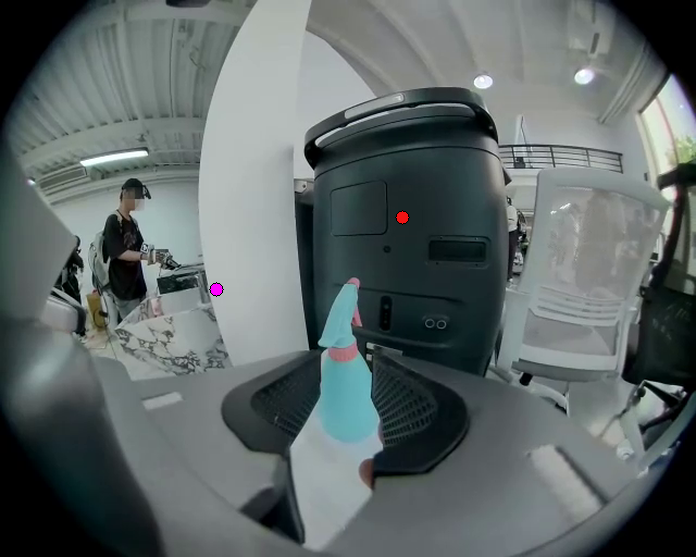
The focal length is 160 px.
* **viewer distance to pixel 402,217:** 32 centimetres
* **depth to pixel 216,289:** 31 centimetres
